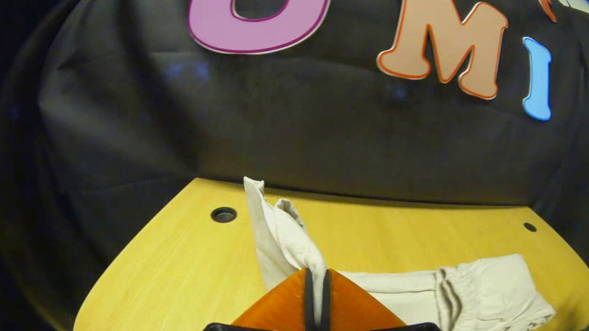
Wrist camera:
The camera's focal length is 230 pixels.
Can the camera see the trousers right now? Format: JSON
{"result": true}
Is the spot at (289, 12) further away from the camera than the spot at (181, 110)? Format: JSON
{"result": false}
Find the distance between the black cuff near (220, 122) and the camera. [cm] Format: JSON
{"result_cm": null}
